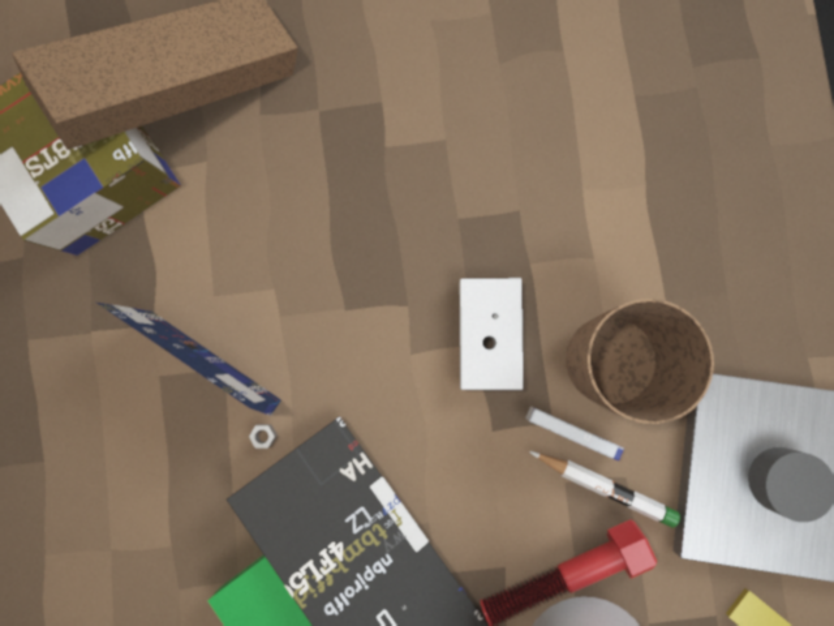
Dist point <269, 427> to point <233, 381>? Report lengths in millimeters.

Approximately 38 millimeters

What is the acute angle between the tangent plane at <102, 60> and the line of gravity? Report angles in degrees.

Approximately 65 degrees

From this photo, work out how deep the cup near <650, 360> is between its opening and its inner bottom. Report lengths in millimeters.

Approximately 61 millimeters

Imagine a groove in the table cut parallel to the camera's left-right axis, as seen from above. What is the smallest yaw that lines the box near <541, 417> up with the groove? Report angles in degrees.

Approximately 24 degrees

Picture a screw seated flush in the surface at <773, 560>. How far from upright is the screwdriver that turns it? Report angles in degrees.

Approximately 0 degrees

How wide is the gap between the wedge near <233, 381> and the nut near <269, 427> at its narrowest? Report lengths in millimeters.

Approximately 5 millimeters

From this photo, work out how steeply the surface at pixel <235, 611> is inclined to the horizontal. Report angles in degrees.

Approximately 0 degrees

